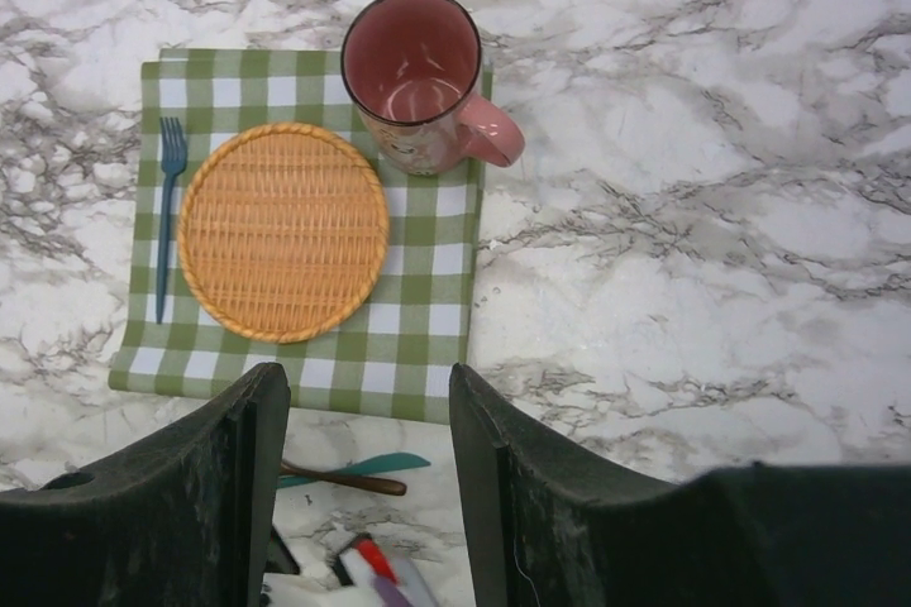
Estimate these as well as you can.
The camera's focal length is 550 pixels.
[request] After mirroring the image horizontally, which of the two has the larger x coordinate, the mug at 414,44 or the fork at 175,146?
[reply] the fork
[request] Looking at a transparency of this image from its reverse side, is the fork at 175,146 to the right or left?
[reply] right
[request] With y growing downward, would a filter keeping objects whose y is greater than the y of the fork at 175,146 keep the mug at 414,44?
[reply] no
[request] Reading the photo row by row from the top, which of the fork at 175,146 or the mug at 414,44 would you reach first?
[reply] the mug
